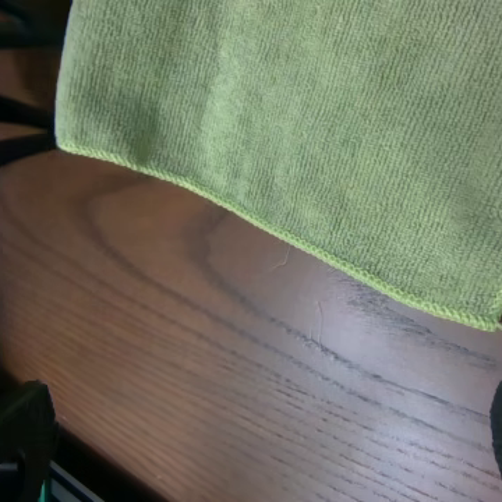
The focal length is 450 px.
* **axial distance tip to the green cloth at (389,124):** 9.9 cm
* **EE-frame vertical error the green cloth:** 4.4 cm up
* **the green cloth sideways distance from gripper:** 4.5 cm right
